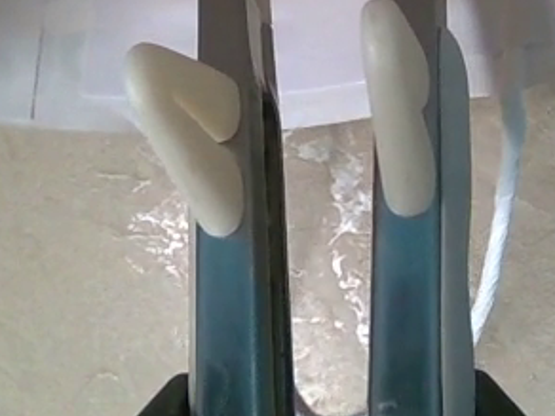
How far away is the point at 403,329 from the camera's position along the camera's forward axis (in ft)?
0.275

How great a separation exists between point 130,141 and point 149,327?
0.194 feet

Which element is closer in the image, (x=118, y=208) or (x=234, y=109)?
(x=234, y=109)

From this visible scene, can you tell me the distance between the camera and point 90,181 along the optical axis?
0.247m

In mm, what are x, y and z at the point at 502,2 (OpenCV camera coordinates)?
(60, -55, 192)

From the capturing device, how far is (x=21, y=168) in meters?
0.257

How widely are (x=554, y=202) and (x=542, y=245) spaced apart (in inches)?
0.47

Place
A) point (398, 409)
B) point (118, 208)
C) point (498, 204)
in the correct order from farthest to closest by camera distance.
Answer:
1. point (118, 208)
2. point (498, 204)
3. point (398, 409)

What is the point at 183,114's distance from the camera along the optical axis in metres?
0.088

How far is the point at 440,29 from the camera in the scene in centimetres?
9.2

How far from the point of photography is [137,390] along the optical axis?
24.1 cm

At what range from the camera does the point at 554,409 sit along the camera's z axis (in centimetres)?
19.5

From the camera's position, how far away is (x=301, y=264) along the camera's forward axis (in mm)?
220

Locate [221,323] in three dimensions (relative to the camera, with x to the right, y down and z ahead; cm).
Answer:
(-0.6, 1.3, 8.7)

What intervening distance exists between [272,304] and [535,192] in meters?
0.128

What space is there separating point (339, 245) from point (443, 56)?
0.422ft

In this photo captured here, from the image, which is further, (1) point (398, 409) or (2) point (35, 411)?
(2) point (35, 411)

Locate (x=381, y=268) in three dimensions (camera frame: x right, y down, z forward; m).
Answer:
(0.012, 0.007, 0.087)

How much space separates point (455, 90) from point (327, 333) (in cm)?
13.6

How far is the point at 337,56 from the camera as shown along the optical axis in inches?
8.38

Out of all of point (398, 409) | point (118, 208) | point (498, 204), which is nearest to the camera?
point (398, 409)

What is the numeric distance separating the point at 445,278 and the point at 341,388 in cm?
13.8
